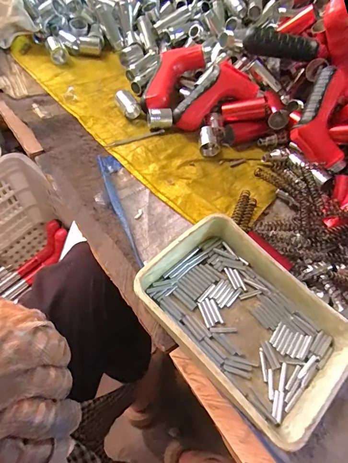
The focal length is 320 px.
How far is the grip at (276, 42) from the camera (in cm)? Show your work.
Edges: (243, 38), (318, 49)
Actual size ≈ 10.9 cm
Apparent size = √((318 - 243)² + (49 - 38)²) = 76 px
Distance from the camera = focal length · actual size / apparent size = 320 · 10.9 / 76 = 45.9 cm
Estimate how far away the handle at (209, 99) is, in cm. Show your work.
Edges: (243, 72), (185, 131)
Actual size ≈ 12.2 cm
Apparent size = √((243 - 185)² + (131 - 72)²) = 83 px
Distance from the camera = focal length · actual size / apparent size = 320 · 12.2 / 83 = 47.0 cm
